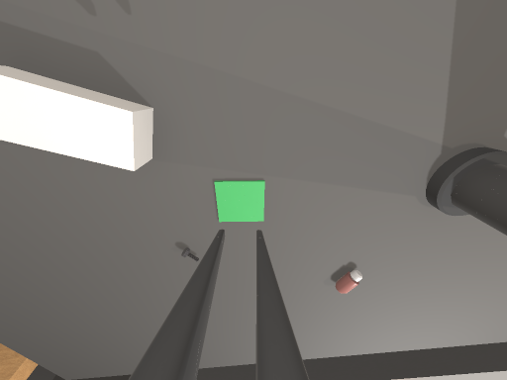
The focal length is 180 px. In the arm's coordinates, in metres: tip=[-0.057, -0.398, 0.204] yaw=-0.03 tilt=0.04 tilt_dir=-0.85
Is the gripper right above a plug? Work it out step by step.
Plug: at (349, 281)
Spot straight below the gripper: (245, 169)
Gap right in the picture ~ 0.173 m
Gap up in the picture ~ -0.199 m
Picture right, in the arm's axes = (cos(yaw), sin(yaw)) = (cos(-0.03), sin(-0.03)) = (1.000, -0.030)
Picture up, in the arm's axes = (-sin(yaw), cos(yaw)) = (0.030, 1.000)
Move = gap right * picture right + gap up * picture up = 0.173 * (1.000, -0.030) + (-0.199) * (0.030, 1.000) = (0.167, -0.204) m
Target = tip + move = (-0.057, -0.398) + (0.167, -0.204) = (0.110, -0.602) m
Length of the move = sqrt(0.167**2 + (-0.204)**2) = 0.264 m
Lined up (within 0.02 m)? 0.264 >= 0.02, so no
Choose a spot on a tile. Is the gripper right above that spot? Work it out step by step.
Tile: at (240, 200)
Spot straight below the gripper: (245, 169)
Gap right in the picture ~ -0.008 m
Gap up in the picture ~ -0.043 m
Picture right, in the arm's axes = (cos(yaw), sin(yaw)) = (cos(-0.03), sin(-0.03)) = (1.000, -0.030)
Picture up, in the arm's axes = (-sin(yaw), cos(yaw)) = (0.030, 1.000)
Move = gap right * picture right + gap up * picture up = -0.008 * (1.000, -0.030) + (-0.043) * (0.030, 1.000) = (-0.009, -0.043) m
Target = tip + move = (-0.057, -0.398) + (-0.009, -0.043) = (-0.066, -0.441) m
Length of the move = sqrt((-0.009)**2 + (-0.043)**2) = 0.044 m
Lined up (within 0.02 m)? 0.044 >= 0.02, so no
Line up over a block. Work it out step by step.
Block: at (73, 121)
Spot straight below the gripper: (245, 169)
Gap right in the picture ~ -0.151 m
Gap up in the picture ~ 0.063 m
Picture right, in the arm's axes = (cos(yaw), sin(yaw)) = (cos(-0.03), sin(-0.03)) = (1.000, -0.030)
Picture up, in the arm's axes = (-sin(yaw), cos(yaw)) = (0.030, 1.000)
Move = gap right * picture right + gap up * picture up = -0.151 * (1.000, -0.030) + 0.063 * (0.030, 1.000) = (-0.149, 0.068) m
Target = tip + move = (-0.057, -0.398) + (-0.149, 0.068) = (-0.206, -0.330) m
Length of the move = sqrt((-0.149)**2 + 0.068**2) = 0.164 m
Lined up before moving (within 0.02 m)? 0.164 >= 0.02, so no
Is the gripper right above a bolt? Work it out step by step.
Bolt: at (188, 253)
Spot straight below the gripper: (245, 169)
Gap right in the picture ~ -0.090 m
Gap up in the picture ~ -0.136 m
Picture right, in the arm's axes = (cos(yaw), sin(yaw)) = (cos(-0.03), sin(-0.03)) = (1.000, -0.030)
Picture up, in the arm's axes = (-sin(yaw), cos(yaw)) = (0.030, 1.000)
Move = gap right * picture right + gap up * picture up = -0.090 * (1.000, -0.030) + (-0.136) * (0.030, 1.000) = (-0.094, -0.133) m
Target = tip + move = (-0.057, -0.398) + (-0.094, -0.133) = (-0.151, -0.531) m
Length of the move = sqrt((-0.094)**2 + (-0.133)**2) = 0.163 m
Lined up (within 0.02 m)? 0.163 >= 0.02, so no
